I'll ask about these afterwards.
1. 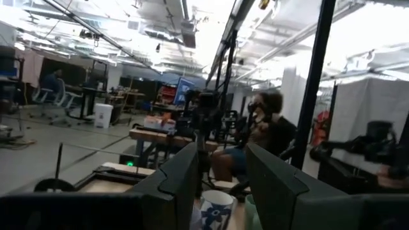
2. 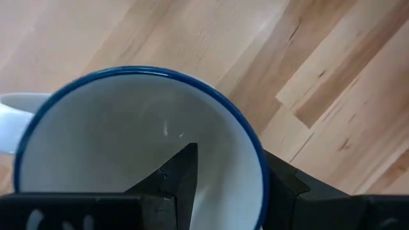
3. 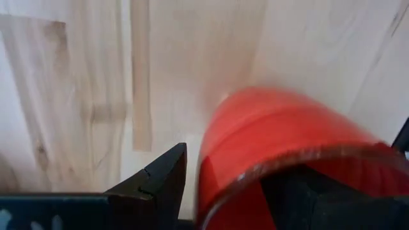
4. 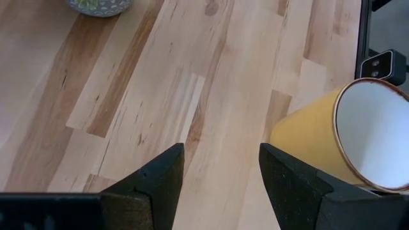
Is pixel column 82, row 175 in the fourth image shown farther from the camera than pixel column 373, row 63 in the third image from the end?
yes

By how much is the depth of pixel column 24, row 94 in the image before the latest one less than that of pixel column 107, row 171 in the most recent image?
7 cm

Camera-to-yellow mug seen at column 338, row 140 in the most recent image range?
~16 cm

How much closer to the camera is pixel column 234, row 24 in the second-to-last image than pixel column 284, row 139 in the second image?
4 cm

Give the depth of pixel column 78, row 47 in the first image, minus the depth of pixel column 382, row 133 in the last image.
509 cm

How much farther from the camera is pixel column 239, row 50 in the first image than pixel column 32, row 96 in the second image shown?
450 cm

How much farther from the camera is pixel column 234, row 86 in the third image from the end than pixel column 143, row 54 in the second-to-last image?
2 cm

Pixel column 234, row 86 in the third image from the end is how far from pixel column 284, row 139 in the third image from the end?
~6 cm

